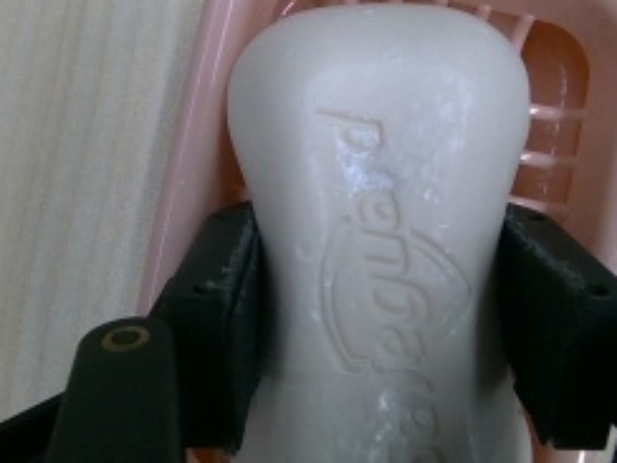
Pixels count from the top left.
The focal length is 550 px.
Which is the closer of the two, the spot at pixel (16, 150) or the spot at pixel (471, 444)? spot at pixel (471, 444)
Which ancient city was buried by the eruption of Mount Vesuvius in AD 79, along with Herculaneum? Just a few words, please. Pompeii
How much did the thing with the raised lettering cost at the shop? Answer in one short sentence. I can't tell its price from a photo.
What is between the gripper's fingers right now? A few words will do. A white bar of soap
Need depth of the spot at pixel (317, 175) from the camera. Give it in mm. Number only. 73
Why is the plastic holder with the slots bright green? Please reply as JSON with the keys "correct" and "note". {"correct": false, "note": "The slotted plastic holder is pink, not green."}
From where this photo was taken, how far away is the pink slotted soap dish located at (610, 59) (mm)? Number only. 104
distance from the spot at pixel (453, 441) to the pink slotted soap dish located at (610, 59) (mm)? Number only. 79
